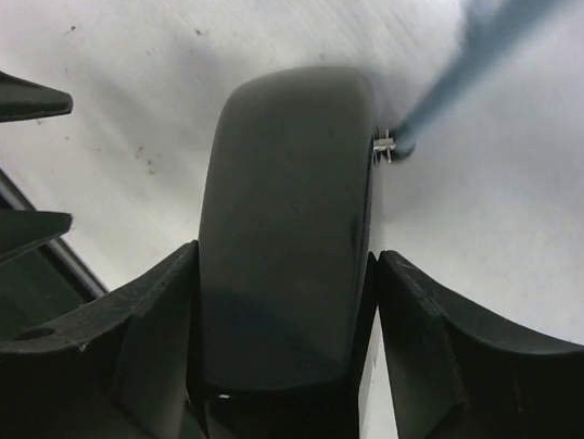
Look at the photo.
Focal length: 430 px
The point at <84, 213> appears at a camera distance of 14 inches.
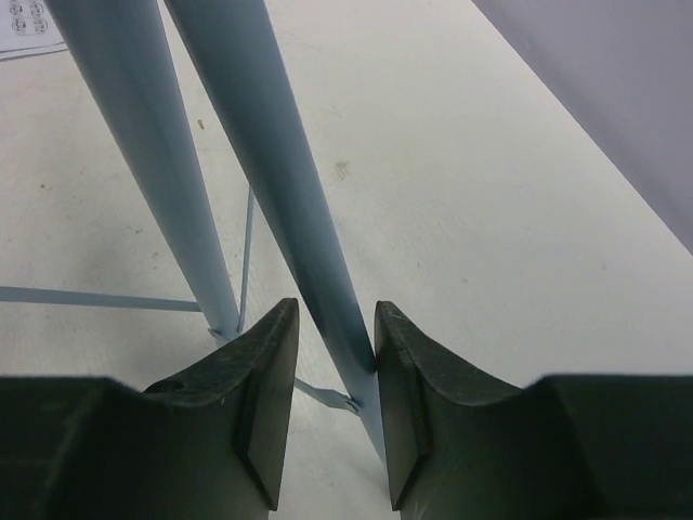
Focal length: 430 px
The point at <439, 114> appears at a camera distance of 16 inches.
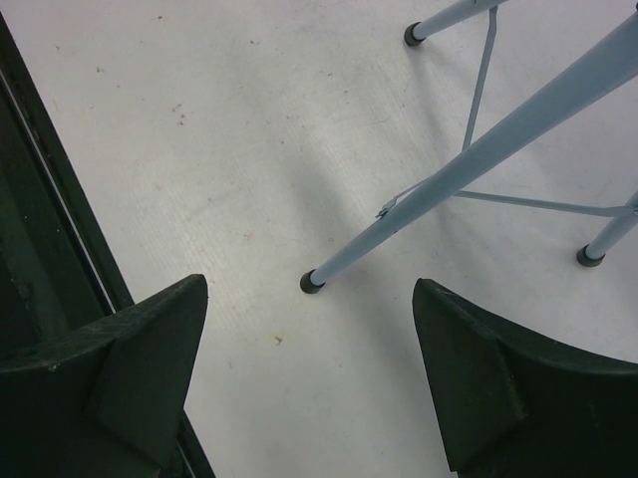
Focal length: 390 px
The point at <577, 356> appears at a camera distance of 3 inches.
